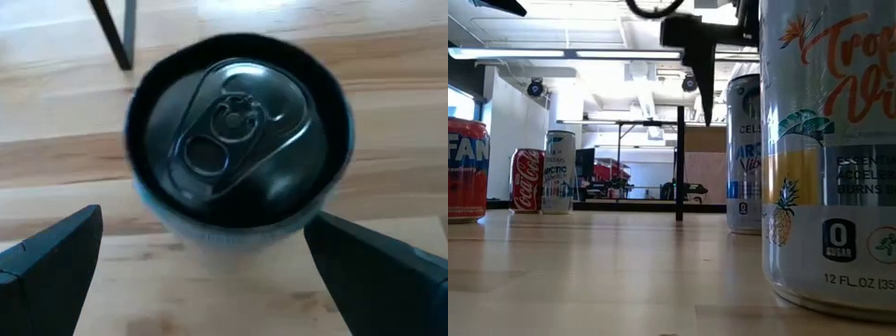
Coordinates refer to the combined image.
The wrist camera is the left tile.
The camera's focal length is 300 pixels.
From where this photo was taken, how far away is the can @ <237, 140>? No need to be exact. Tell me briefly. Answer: I'd estimate 4 inches.
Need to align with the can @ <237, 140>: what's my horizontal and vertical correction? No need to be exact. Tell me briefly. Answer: Move 0 inches right and 1 inch up to align with the can @ <237, 140>.
